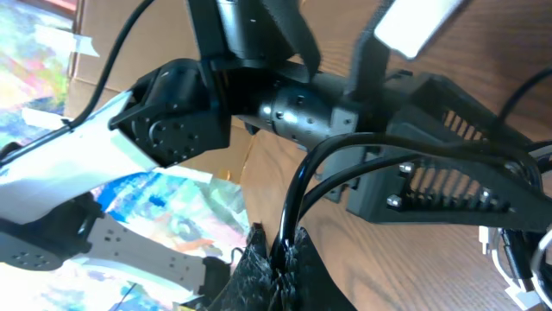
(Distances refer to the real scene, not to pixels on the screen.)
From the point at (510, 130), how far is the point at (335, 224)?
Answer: 28.2 centimetres
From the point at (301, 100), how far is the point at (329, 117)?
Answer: 2.3 centimetres
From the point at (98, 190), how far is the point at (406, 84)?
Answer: 109.2 centimetres
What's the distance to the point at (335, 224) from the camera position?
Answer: 41.8 centimetres
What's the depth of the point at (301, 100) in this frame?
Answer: 17.3 centimetres
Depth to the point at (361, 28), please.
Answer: 49.1 centimetres
